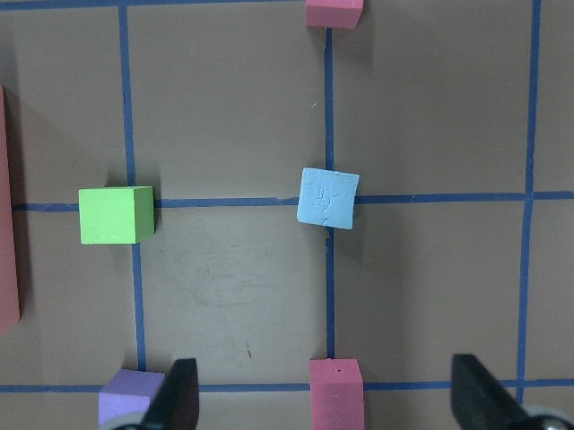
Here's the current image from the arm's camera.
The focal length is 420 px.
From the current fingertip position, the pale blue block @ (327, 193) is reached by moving 3 cm to the right, 5 cm up and 29 cm forward.
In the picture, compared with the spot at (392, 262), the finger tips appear lower.
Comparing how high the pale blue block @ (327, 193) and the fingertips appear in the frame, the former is higher.
